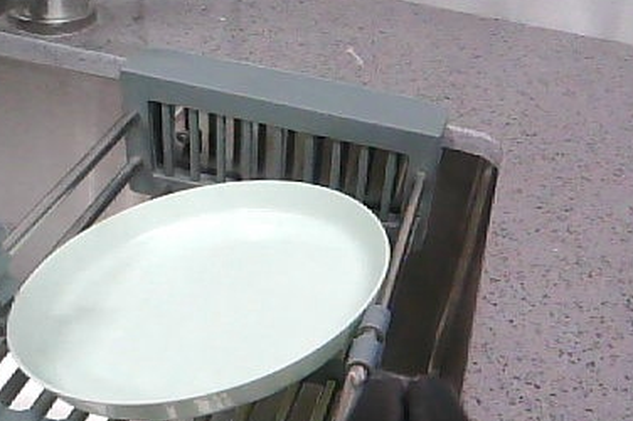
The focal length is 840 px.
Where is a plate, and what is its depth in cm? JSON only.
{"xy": [204, 298], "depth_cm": 42.5}
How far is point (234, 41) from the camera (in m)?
0.546
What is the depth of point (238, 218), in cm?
47.7
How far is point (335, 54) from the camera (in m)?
0.549
